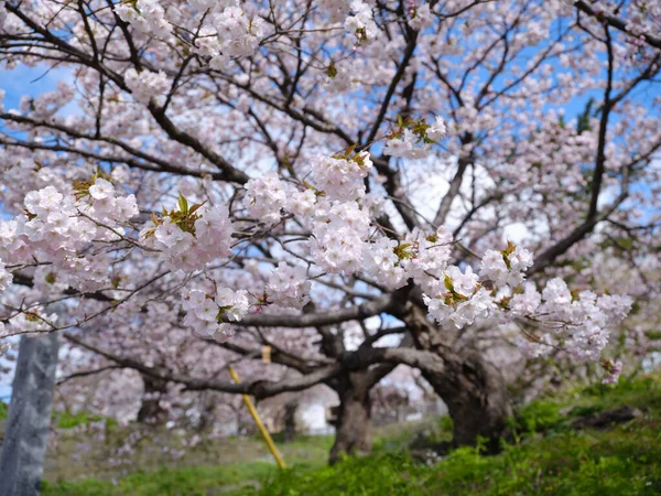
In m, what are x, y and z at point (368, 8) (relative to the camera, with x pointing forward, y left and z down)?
(3.47, -0.26, -1.65)

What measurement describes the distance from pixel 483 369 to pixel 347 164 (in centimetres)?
486

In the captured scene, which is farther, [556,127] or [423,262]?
[556,127]

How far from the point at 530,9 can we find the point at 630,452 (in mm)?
6578

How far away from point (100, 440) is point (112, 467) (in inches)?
29.5

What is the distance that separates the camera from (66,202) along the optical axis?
2395 millimetres

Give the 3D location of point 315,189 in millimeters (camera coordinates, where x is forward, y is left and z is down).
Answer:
(2812, 83, -328)

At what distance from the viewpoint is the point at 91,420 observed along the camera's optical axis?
38.1ft

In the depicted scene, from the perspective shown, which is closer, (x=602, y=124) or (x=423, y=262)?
(x=423, y=262)

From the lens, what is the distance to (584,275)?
12070mm

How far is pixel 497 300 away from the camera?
3.20m

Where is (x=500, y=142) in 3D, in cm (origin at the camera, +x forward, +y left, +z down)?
(966, -326, -201)

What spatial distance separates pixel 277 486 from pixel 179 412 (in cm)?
524

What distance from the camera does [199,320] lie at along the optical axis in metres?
2.37

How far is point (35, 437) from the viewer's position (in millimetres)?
4461

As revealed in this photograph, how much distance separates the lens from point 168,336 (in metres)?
9.94

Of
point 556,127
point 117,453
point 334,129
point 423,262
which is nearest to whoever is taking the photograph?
point 423,262

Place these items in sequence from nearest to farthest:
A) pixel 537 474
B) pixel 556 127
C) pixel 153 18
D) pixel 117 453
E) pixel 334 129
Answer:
pixel 153 18 < pixel 537 474 < pixel 334 129 < pixel 556 127 < pixel 117 453

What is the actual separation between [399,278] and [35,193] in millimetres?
1751

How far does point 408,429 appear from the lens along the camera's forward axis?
36.5 feet

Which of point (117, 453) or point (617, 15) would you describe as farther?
point (117, 453)

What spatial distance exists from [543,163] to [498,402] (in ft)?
15.5

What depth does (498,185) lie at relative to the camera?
895cm
